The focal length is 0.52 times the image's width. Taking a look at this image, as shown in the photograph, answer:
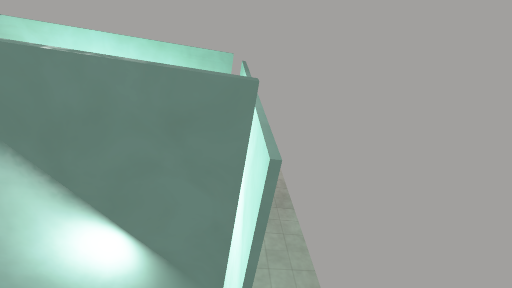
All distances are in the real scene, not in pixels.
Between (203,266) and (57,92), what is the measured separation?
2.877 feet

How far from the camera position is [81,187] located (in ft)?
3.204

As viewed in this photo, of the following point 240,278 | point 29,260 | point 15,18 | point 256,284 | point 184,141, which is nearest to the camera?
point 184,141

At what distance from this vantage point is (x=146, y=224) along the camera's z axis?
1071 millimetres

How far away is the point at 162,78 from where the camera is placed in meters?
0.841

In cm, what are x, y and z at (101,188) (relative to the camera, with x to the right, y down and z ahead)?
(-56.5, 16.3, 98.6)

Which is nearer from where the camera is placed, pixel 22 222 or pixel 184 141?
pixel 184 141

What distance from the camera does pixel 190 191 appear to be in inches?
40.33

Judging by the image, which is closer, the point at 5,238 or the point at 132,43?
the point at 5,238

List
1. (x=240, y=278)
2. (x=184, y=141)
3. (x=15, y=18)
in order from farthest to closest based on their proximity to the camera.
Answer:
1. (x=15, y=18)
2. (x=240, y=278)
3. (x=184, y=141)

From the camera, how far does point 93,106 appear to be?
33.80 inches

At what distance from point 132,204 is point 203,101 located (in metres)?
0.496

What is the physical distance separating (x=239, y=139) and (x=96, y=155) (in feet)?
1.625

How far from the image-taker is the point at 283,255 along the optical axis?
3.518m

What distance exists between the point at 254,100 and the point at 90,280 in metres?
1.063

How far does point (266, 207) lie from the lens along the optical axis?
1.150 metres

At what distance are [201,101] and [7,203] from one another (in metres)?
0.811

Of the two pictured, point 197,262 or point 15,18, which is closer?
point 197,262

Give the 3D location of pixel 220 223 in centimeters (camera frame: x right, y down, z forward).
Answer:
(-14.5, 32.5, 110.2)

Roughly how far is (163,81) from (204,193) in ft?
1.441

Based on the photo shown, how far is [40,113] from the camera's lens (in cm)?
85.3

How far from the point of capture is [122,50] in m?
3.865

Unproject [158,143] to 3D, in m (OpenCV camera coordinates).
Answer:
(-0.337, -0.002, 0.931)
